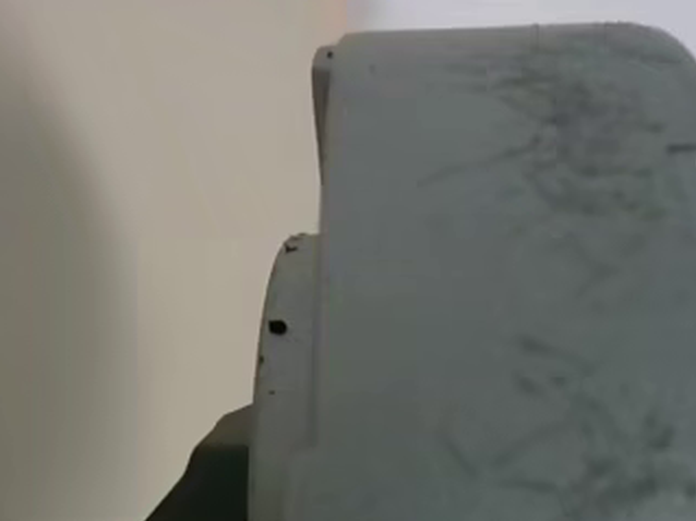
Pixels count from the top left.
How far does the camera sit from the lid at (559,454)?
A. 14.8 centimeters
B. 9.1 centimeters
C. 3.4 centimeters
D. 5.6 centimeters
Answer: D
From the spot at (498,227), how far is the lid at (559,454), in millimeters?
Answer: 18 millimeters
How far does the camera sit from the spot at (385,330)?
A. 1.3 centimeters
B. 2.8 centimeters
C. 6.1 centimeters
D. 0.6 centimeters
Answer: C
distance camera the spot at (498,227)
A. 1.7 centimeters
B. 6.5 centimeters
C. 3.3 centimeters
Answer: B
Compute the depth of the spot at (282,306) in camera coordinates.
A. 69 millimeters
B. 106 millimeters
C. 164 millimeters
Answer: A
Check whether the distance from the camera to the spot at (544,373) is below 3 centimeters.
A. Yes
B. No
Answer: B
